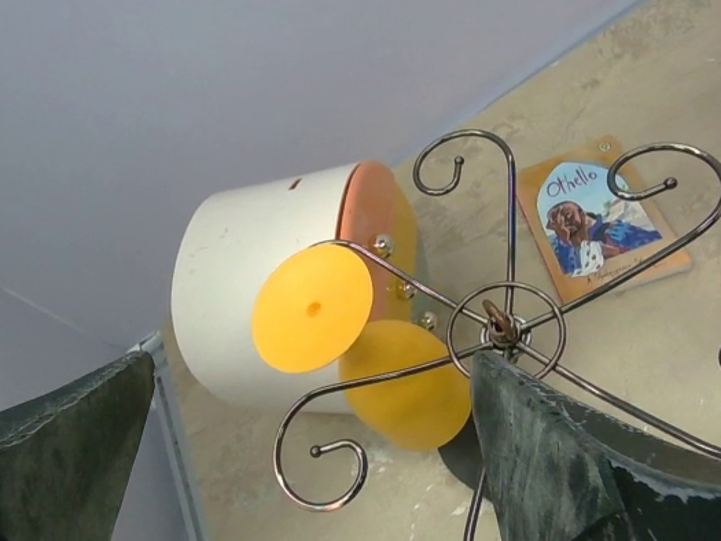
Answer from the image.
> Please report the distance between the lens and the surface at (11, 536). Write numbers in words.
eight centimetres
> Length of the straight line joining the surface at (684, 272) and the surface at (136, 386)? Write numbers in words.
fifty-eight centimetres
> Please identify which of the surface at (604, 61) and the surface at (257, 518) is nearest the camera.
the surface at (257, 518)
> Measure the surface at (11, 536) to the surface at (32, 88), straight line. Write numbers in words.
fifty-six centimetres
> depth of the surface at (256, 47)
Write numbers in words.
fifty-nine centimetres
